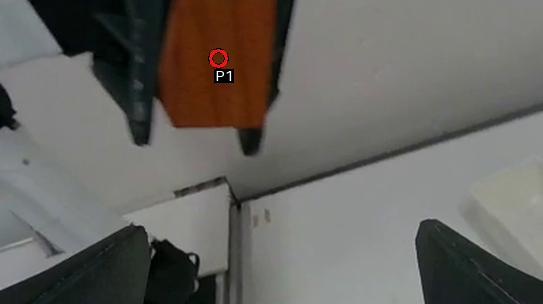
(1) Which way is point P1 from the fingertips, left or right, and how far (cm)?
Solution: left 2.0cm
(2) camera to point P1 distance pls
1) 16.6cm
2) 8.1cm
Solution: 1
